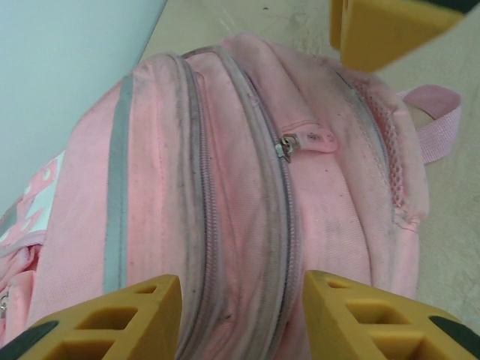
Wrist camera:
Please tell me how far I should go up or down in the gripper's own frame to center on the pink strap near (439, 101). Up 3.0 cm.
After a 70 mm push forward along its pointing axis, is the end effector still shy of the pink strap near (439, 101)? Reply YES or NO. YES.
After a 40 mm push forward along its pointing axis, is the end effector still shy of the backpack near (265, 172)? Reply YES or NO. YES.
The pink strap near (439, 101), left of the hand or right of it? Right.
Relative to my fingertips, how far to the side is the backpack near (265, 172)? Right 1.0 cm.
